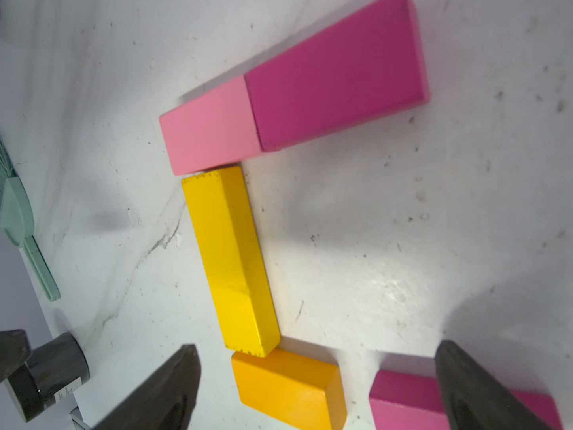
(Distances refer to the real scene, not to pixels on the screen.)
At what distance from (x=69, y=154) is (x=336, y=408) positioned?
27.6cm

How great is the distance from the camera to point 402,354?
0.109 metres

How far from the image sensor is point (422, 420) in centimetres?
9.5

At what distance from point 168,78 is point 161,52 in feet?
0.042

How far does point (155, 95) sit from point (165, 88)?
0.034 ft

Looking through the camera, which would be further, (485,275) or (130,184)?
(130,184)

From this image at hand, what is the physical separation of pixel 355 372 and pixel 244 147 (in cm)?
10.9

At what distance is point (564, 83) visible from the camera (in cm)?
6.2

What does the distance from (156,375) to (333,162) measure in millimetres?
88

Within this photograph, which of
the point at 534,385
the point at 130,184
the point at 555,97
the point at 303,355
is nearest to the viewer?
the point at 555,97

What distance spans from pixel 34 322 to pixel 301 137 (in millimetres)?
577

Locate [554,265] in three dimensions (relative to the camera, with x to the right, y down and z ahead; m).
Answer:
(0.081, 0.014, 0.072)

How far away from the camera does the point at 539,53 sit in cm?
6.3

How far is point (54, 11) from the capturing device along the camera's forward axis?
20.1 centimetres

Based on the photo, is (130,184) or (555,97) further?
(130,184)

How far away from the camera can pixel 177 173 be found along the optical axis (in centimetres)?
14.1

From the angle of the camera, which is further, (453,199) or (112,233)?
(112,233)

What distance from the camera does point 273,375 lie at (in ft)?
0.447

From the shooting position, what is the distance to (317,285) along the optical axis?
12.6 cm

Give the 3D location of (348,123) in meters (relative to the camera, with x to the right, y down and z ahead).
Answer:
(0.021, -0.028, 0.084)

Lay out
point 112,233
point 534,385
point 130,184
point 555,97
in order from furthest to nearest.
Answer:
point 112,233
point 130,184
point 534,385
point 555,97

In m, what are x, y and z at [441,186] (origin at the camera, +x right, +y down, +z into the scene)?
(0.053, -0.009, 0.085)

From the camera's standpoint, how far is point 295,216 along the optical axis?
12.3cm
